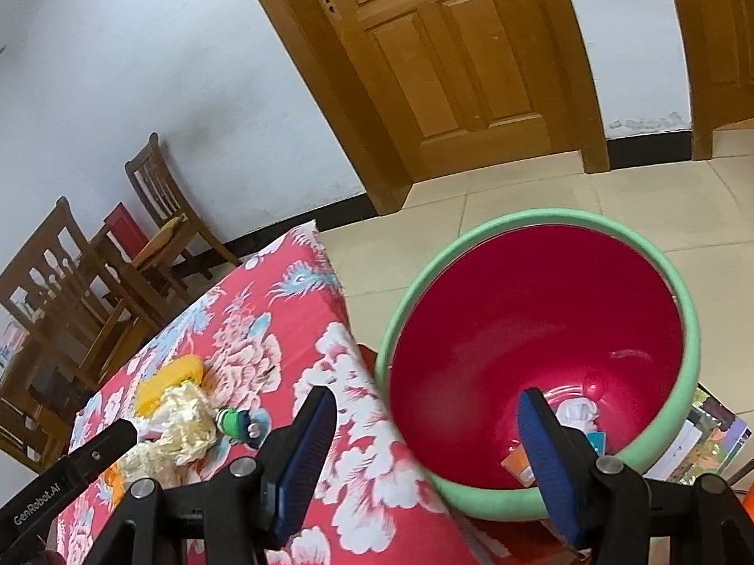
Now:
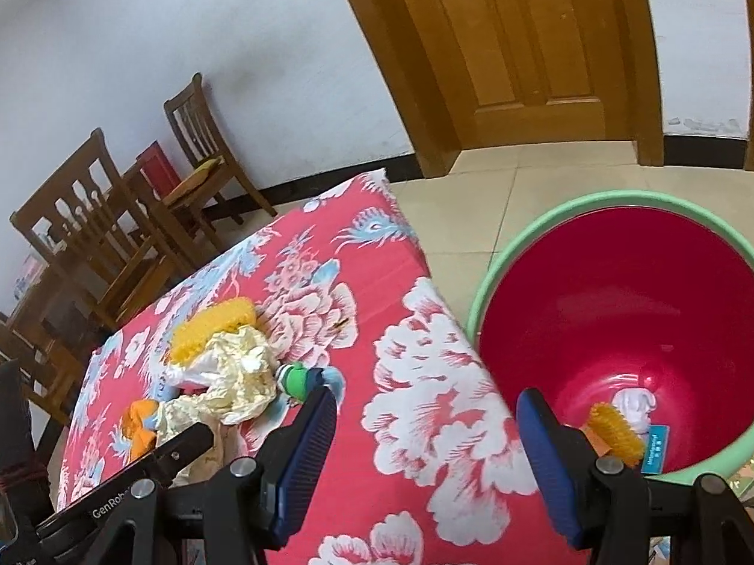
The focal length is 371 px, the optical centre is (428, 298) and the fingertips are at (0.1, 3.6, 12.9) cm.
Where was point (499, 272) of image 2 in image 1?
[407, 307]
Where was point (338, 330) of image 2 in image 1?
[267, 377]
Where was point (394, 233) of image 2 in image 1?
[314, 283]
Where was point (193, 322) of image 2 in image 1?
[153, 379]
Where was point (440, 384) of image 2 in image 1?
[342, 416]
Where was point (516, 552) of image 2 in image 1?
[402, 559]
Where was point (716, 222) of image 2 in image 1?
[616, 228]
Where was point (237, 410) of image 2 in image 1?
[184, 453]
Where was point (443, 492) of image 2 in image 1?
[344, 508]
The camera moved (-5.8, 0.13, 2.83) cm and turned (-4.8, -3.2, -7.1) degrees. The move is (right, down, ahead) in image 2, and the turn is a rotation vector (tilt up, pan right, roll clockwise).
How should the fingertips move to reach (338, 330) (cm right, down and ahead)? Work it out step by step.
Same point in image 1: (267, 377)
Lens distortion: too large to triangulate
Depth ≈ 26.7 cm
Right of the camera ≈ -6.7 cm
Down from the camera ≈ 2.3 cm
From the fingertips = (right, down, depth) − fingertips = (-6.7, 2.3, 26.7) − (0.1, 3.6, 12.9) = (-6.8, -1.3, 13.8) cm
If I closed now, would that point be between the fingertips? no
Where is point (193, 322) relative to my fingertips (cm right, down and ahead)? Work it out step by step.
Same point in image 1: (153, 379)
Lens distortion: too large to triangulate
Depth ≈ 28.1 cm
Right of the camera ≈ -20.9 cm
Down from the camera ≈ 2.1 cm
From the fingertips = (right, down, depth) − fingertips = (-20.9, 2.1, 28.1) − (0.1, 3.6, 12.9) = (-21.0, -1.5, 15.2) cm
If I closed now, would that point be between the fingertips? no
